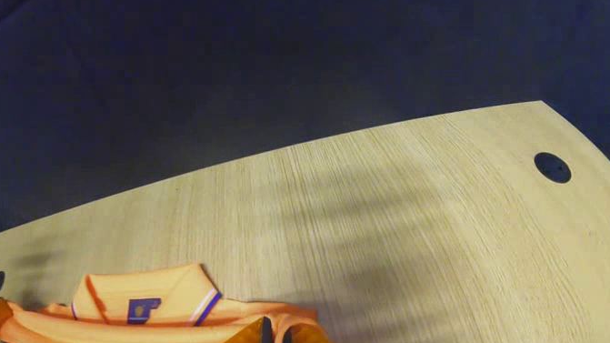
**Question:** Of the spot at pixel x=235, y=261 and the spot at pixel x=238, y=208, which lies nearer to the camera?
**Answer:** The spot at pixel x=235, y=261.

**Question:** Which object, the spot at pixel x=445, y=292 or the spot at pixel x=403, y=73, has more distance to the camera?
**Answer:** The spot at pixel x=403, y=73.

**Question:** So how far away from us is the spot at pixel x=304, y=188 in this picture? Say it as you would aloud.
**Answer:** Eleven inches.

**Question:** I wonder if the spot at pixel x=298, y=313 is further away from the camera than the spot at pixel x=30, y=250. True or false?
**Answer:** False.

